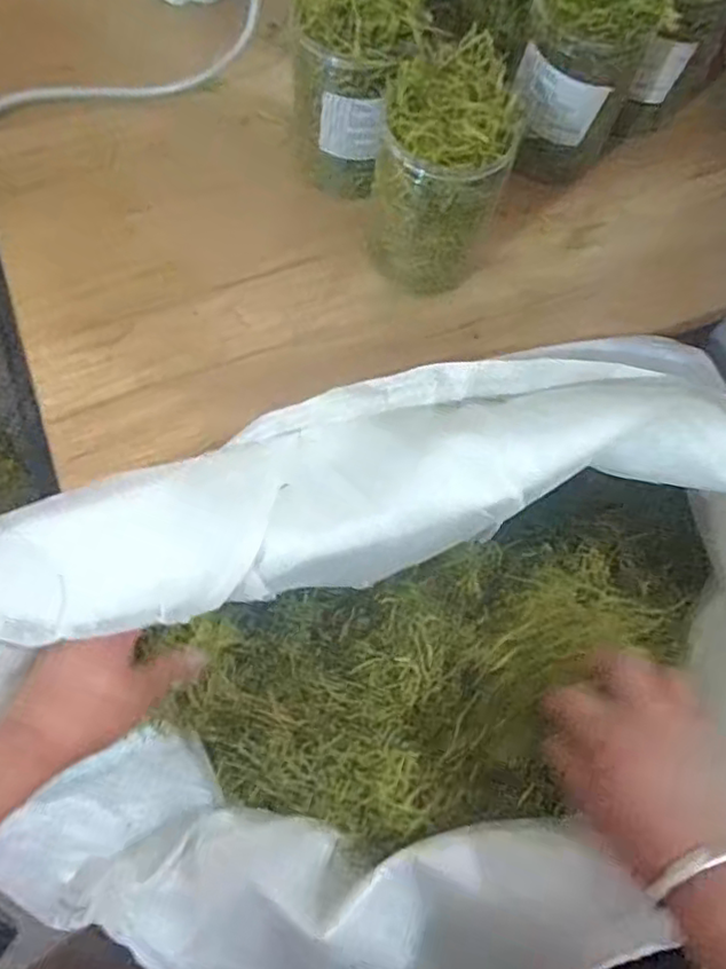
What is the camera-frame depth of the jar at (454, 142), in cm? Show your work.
Edges: (474, 25), (435, 293)
Actual size across the line of sight ~ 17.9 cm
Size in the image = sqrt((474 - 435)**2 + (293 - 25)**2) = 271 px
Focal length ~ 680 px
Distance = focal length * actual size / size in the image = 680 * 17.9 / 271 = 44.9 cm
